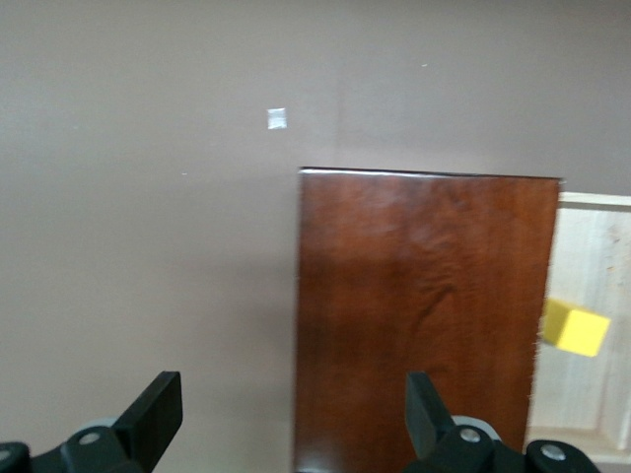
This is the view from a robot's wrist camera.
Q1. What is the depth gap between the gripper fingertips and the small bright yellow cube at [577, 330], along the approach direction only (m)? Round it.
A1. 0.27

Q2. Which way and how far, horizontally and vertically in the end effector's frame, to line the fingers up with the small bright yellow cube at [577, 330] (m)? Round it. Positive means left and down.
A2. [-0.31, 0.06]

